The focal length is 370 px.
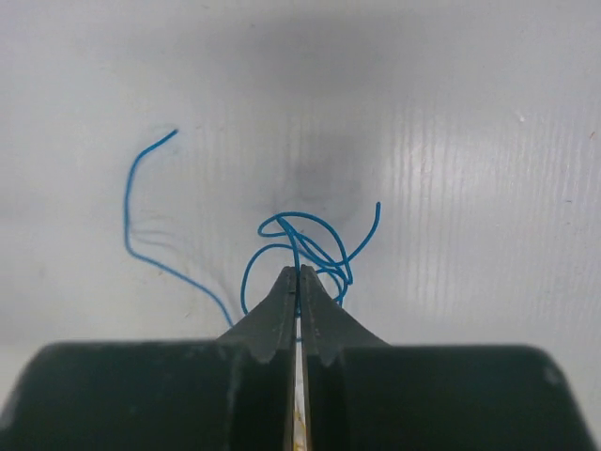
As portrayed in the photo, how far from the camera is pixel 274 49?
173 millimetres

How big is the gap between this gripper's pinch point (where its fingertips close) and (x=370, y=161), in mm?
70

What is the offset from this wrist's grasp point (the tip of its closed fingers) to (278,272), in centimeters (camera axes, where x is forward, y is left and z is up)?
(5.3, 1.1, -0.6)

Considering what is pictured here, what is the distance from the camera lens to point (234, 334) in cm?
8.2

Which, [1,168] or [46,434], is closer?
[46,434]

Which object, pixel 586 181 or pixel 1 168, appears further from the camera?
pixel 1 168

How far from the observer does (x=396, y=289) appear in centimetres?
19.5

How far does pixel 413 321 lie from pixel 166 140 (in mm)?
164

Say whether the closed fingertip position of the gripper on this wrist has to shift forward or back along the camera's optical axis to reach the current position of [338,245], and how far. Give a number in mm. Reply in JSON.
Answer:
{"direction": "forward", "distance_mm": 44}

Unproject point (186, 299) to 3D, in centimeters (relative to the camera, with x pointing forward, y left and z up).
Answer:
(21.5, 6.8, -4.0)

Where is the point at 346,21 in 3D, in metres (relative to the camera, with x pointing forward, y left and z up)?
(0.166, -0.021, 0.095)

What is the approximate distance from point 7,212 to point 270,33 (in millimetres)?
186

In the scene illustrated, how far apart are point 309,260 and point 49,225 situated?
15.6 cm

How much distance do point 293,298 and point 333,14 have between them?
13.3cm

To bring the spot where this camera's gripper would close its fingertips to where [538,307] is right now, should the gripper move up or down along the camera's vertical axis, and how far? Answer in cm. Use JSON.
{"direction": "down", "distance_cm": 2.2}

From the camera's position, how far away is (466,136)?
171mm

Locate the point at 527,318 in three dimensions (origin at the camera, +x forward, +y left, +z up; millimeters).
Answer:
(189, -117, -45)

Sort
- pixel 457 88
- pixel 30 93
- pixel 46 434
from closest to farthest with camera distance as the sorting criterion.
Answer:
pixel 46 434 → pixel 457 88 → pixel 30 93

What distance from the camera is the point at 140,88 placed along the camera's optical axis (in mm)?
187

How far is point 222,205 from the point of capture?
0.197 meters

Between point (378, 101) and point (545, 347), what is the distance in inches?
6.07

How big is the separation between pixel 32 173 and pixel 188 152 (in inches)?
3.79

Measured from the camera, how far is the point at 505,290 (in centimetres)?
18.7

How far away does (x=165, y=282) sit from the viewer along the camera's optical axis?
214 millimetres

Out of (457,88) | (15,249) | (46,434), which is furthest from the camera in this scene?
(15,249)

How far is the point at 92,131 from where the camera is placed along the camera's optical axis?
0.196 metres

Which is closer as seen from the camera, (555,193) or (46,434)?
(46,434)
